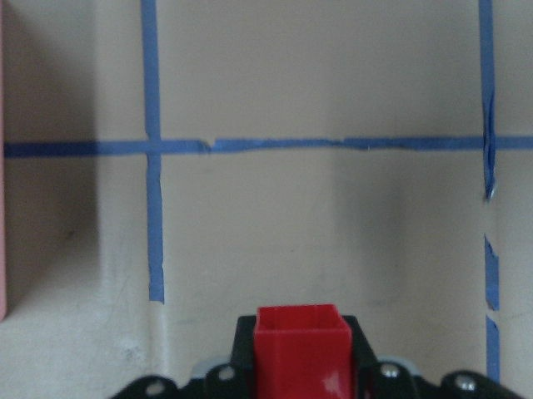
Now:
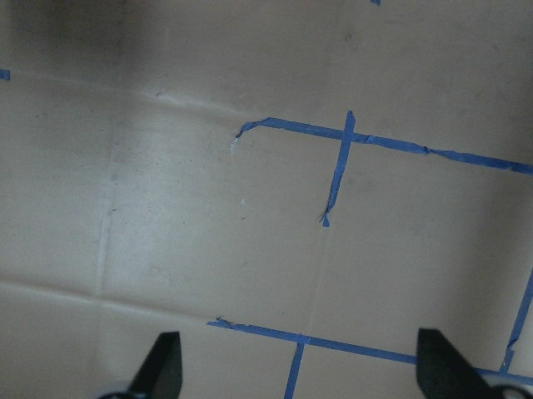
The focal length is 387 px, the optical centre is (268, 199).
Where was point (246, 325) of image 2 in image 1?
out of view
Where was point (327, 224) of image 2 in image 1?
out of view
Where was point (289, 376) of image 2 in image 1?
out of view
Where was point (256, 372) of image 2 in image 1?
out of view
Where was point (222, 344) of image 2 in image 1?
out of view
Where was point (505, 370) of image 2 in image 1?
out of view
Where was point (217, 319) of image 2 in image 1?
out of view
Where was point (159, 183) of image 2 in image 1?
out of view
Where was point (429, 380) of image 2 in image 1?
on the gripper
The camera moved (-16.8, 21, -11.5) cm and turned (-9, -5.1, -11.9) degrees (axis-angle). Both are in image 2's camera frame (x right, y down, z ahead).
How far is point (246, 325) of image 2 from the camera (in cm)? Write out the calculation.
Match in image 1: out of view, so can't triangulate
Depth ≈ 45.8 cm
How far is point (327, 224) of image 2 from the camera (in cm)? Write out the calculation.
Match in image 1: out of view, so can't triangulate
Depth ≈ 43.4 cm
